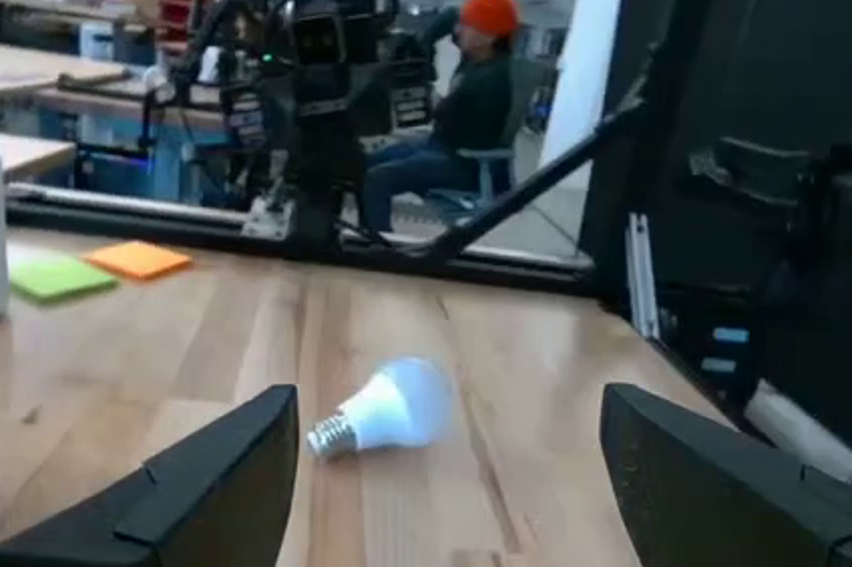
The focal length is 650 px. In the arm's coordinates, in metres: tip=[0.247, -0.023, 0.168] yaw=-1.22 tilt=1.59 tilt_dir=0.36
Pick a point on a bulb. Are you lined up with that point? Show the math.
Bulb: pixel (386, 411)
Spot straight below the gripper: below the image
Gap right in the image ≈ -0.002 m
Gap up in the image ≈ 0.256 m
Image right, in the arm's axes = (cos(yaw), sin(yaw)) = (cos(-1.22), sin(-1.22)) = (0.344, -0.939)
Image up, in the arm's axes = (-sin(yaw), cos(yaw)) = (0.939, 0.344)
Move = gap right · image right + gap up · image up = -0.002 · (0.344, -0.939) + 0.256 · (0.939, 0.344) = (0.240, 0.090) m
Target = tip + move = (0.247, -0.023) + (0.240, 0.090) = (0.487, 0.067) m
Length of the move = √(0.240² + 0.090²) = 0.256 m
Lined up (within 0.02 m)? 0.256 ≥ 0.02, so no
